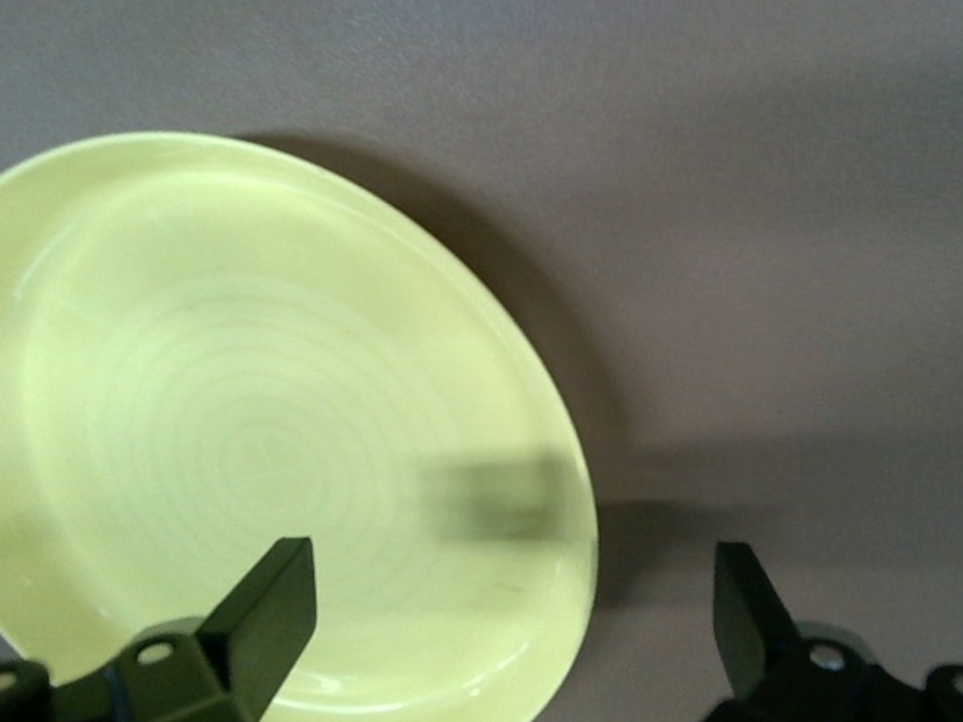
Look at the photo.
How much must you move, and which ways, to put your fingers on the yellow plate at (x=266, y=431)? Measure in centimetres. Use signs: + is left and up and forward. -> +6.7, +2.7, +1.5
